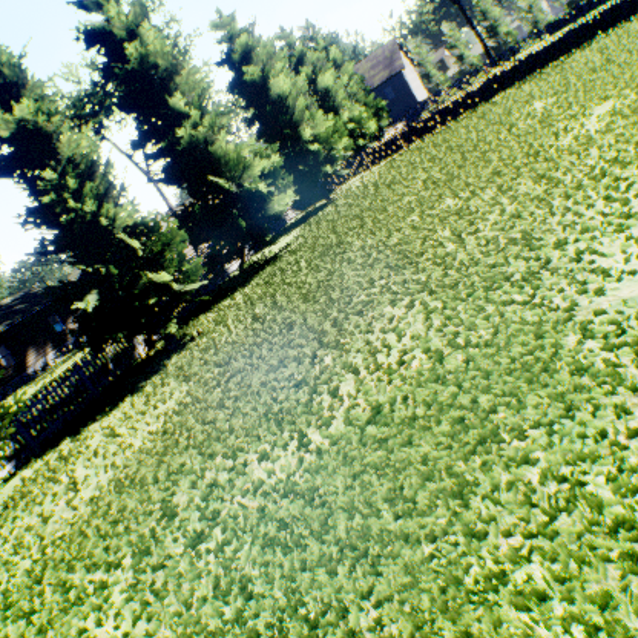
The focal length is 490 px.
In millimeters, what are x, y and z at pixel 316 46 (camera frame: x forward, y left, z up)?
(43936, 269, 25775)

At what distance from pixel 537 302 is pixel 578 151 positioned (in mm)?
6054

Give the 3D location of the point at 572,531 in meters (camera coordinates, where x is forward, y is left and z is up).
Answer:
(3.26, -1.51, -1.26)

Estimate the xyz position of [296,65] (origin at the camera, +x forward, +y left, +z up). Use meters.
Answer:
(36.28, 1.78, 19.84)

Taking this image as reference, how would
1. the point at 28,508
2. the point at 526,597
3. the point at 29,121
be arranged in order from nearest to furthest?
the point at 526,597
the point at 28,508
the point at 29,121

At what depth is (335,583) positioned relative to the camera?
3.93 metres

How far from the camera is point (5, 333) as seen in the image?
34487 millimetres

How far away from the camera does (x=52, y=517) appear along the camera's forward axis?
8.33 meters

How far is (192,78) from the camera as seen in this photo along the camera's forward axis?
1902cm

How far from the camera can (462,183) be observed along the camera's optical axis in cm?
1302

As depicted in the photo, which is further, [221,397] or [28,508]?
[28,508]

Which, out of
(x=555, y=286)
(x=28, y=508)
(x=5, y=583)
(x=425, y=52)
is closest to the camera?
(x=555, y=286)

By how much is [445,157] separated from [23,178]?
14.2m

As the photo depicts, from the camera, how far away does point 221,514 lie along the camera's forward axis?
5.39 m

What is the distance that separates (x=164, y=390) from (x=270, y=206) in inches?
421

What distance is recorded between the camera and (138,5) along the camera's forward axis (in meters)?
17.2

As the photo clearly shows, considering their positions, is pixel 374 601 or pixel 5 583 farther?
pixel 5 583

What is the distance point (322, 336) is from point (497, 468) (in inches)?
192

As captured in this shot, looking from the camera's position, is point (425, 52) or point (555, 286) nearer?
point (555, 286)

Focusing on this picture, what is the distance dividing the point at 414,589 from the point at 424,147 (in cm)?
2508

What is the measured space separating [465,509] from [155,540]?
12.2 ft

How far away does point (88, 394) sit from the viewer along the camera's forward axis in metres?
14.6

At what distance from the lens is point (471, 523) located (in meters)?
3.74
